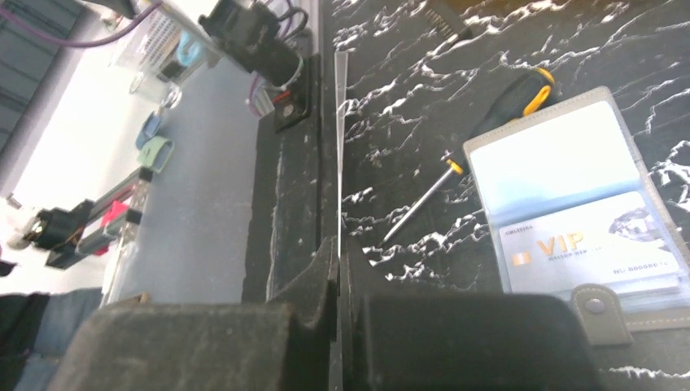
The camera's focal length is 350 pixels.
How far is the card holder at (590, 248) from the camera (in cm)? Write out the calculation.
True span ≈ 15.7 cm
Edge pixels: (534, 114), (625, 342)
Apparent span = sqrt((625 - 534)^2 + (342 - 114)^2) = 245 px
Distance from the camera = focal length * true span / apparent span = 350 * 15.7 / 245 = 22.4 cm
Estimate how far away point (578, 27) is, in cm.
29.6
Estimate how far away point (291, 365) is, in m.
0.038
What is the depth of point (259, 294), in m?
0.417
